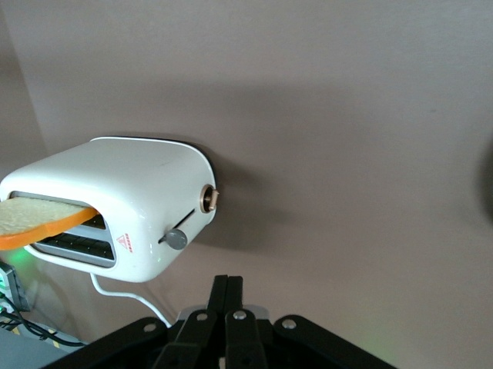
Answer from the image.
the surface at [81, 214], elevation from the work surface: 16.6 centimeters
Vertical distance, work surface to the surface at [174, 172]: 8.1 centimeters
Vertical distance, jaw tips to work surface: 25.7 centimeters
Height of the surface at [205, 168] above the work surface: 2.8 centimeters
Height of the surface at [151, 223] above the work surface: 15.1 centimeters
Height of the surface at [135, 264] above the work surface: 16.4 centimeters
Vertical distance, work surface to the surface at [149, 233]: 15.6 centimeters
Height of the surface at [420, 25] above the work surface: 0.0 centimeters
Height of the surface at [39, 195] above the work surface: 16.0 centimeters
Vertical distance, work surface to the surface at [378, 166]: 0.0 centimeters
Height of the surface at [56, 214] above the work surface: 18.1 centimeters
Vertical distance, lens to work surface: 36.7 centimeters
